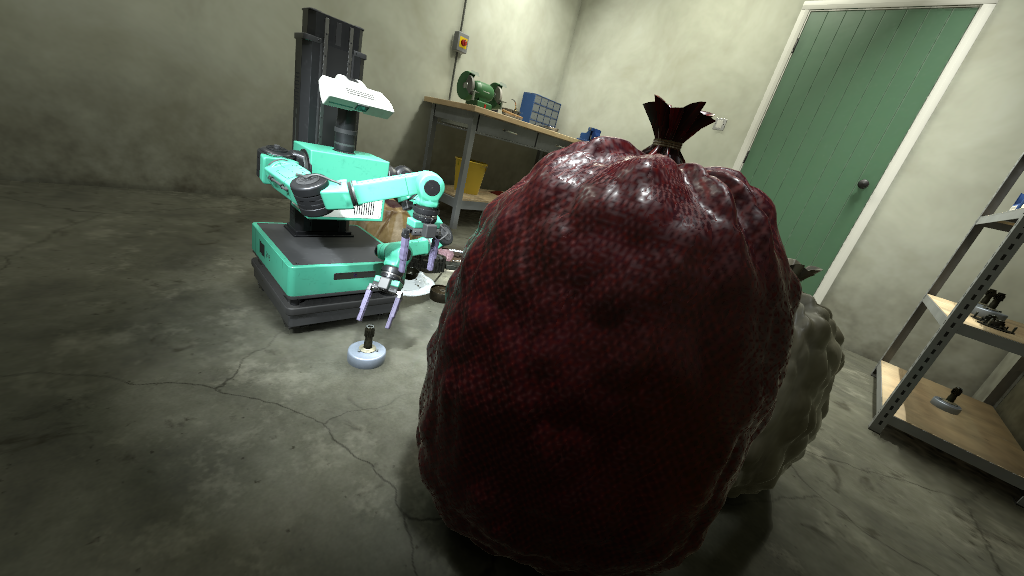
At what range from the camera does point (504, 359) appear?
525mm

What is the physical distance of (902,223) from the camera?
230.4 cm

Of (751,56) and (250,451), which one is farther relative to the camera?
(751,56)

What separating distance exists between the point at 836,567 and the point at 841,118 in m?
2.73

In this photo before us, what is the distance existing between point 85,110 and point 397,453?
7.926ft

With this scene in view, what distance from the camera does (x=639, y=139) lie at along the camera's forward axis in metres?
3.39

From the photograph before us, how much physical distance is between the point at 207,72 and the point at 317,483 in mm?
2434

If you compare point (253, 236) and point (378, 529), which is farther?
point (253, 236)

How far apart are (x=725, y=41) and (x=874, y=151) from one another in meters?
1.30

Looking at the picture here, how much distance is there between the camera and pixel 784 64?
261.8 centimetres

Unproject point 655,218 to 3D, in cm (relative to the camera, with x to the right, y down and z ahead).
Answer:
(17.7, -8.6, 46.4)

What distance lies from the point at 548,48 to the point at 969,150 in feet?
10.11

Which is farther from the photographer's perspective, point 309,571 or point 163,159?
point 163,159

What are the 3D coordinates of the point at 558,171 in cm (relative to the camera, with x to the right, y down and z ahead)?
(6.4, -16.1, 52.0)

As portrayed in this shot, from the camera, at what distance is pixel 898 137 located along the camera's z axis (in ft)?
7.49

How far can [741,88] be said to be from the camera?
2.81 meters

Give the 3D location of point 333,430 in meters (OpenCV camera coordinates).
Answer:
(-0.428, 0.341, 0.902)

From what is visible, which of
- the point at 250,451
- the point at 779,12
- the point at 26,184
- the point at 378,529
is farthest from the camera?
the point at 779,12

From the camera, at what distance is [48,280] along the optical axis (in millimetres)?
1164

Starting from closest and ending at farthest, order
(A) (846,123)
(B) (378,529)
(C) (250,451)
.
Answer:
1. (B) (378,529)
2. (C) (250,451)
3. (A) (846,123)

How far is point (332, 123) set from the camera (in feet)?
4.16

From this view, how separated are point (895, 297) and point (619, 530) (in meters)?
2.88

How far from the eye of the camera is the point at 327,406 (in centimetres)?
96.7
